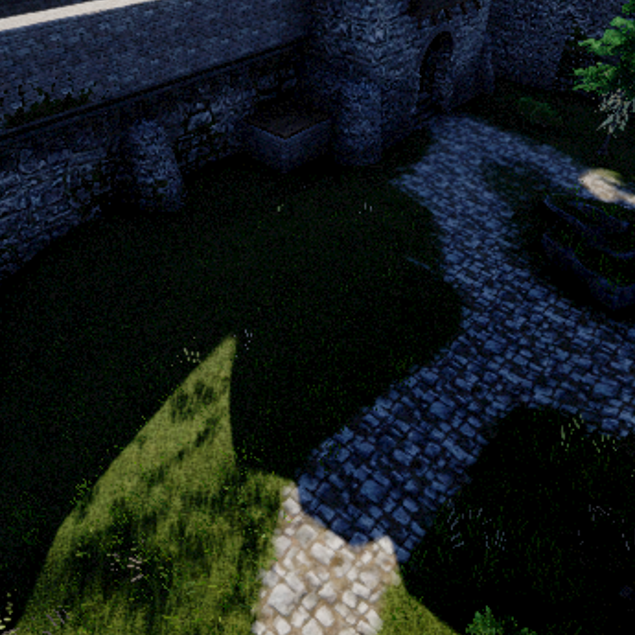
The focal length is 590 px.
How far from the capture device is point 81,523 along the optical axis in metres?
13.0

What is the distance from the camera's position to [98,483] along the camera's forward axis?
13613 millimetres

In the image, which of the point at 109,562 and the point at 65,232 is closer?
the point at 109,562

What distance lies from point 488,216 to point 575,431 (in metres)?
9.60

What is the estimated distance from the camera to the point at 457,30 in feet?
83.9

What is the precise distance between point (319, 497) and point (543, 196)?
610 inches

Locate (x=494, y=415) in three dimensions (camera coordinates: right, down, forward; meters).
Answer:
(4.19, 2.23, 14.33)

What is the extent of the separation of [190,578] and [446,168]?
1767 cm

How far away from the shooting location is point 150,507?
1294cm

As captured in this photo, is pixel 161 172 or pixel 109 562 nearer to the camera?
pixel 109 562

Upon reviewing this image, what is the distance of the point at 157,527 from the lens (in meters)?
12.7

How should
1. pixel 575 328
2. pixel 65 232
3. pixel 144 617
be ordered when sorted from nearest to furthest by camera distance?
pixel 144 617 → pixel 575 328 → pixel 65 232

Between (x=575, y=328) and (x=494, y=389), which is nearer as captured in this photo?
(x=494, y=389)

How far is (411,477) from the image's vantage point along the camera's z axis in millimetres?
13077

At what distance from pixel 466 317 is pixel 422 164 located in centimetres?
915

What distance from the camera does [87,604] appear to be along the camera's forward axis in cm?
1218

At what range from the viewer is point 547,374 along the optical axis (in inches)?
595

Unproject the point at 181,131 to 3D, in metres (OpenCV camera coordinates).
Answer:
(-4.94, -6.82, 20.74)

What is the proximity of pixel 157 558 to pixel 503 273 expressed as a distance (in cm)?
1247

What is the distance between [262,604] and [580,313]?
37.3 ft

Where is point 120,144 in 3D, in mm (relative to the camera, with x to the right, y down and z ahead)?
(-6530, -5798, 18964)

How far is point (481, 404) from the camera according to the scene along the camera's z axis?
14.6 metres

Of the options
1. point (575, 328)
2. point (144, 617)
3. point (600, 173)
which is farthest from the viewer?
point (600, 173)
